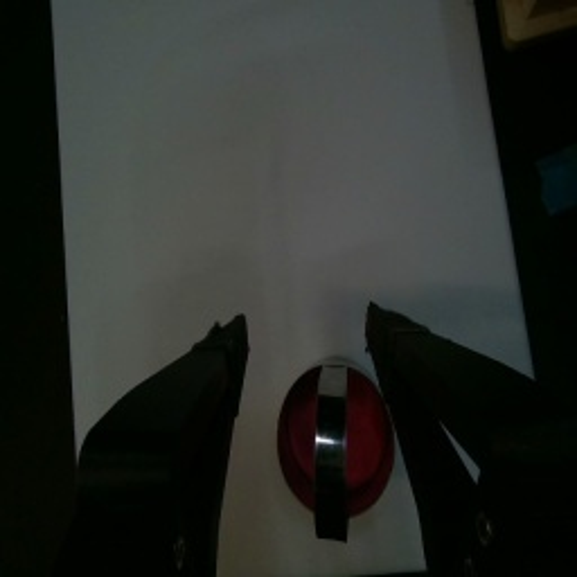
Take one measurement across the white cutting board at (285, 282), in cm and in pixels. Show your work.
Real size ≈ 26.1 cm
Endpoints: (69, 295), (515, 270)
Size in pixels = sqrt((515 - 69)^2 + (295 - 270)^2) = 447 px
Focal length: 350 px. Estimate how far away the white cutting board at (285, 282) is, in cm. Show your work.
Distance from the camera = focal length * real size / size in pixels = 350 * 26.1 / 447 = 20.4 cm
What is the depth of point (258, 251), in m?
0.206
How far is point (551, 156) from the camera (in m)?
0.186
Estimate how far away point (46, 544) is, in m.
0.215
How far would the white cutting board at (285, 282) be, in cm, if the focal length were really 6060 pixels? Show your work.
Distance from the camera = focal length * real size / size in pixels = 6060 * 26.1 / 447 = 353.8 cm
